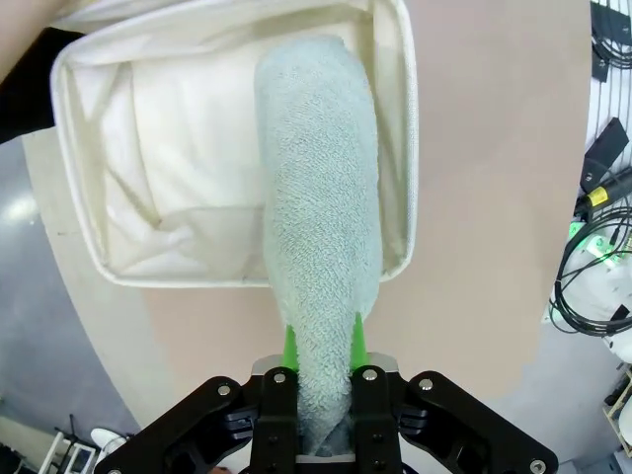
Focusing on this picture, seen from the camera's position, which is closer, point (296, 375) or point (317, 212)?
point (296, 375)

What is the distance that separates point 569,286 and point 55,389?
115.60 inches

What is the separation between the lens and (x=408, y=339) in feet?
1.59

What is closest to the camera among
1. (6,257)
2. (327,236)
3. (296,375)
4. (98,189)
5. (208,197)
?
(296,375)

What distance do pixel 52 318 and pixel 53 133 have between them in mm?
1087

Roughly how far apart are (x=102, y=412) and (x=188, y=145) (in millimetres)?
2534

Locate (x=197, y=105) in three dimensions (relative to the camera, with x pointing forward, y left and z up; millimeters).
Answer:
(335, 119, 138)

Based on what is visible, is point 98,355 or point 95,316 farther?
point 98,355

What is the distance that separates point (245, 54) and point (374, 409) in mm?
330

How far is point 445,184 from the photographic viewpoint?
381mm

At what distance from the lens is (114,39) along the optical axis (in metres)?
0.21

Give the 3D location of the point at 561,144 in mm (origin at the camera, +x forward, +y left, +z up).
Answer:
(354, -303, 117)

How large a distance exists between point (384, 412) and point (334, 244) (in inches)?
2.58

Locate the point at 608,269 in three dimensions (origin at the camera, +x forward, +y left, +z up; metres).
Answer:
(0.494, -0.539, -0.053)

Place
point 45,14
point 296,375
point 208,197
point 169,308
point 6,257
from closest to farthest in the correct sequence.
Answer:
point 296,375 → point 45,14 → point 208,197 → point 169,308 → point 6,257

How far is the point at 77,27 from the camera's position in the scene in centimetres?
19.5

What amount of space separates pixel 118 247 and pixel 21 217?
164.4cm

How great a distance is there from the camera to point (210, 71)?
0.32m

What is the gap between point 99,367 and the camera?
179.6cm

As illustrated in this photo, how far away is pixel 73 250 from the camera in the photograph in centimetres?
142.7

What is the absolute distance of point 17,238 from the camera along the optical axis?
4.621 ft

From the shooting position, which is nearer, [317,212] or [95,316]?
[317,212]

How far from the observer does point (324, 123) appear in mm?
148
